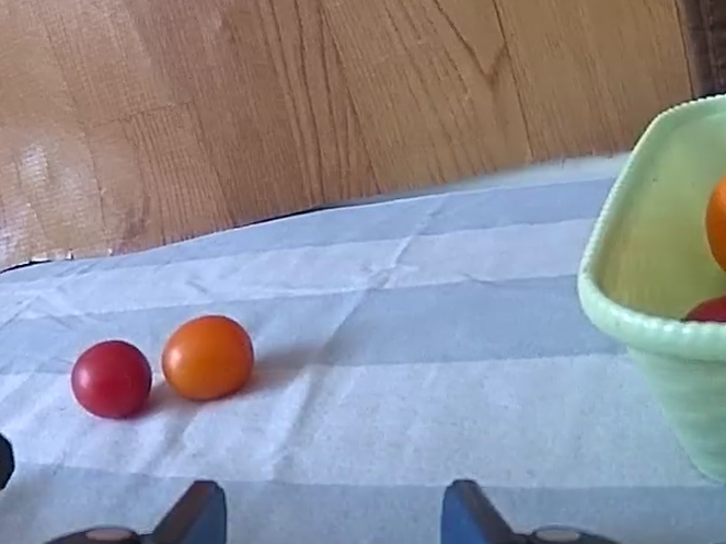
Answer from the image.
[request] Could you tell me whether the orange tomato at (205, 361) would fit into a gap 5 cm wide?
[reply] Yes.
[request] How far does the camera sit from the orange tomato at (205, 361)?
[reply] Its depth is about 274 mm.
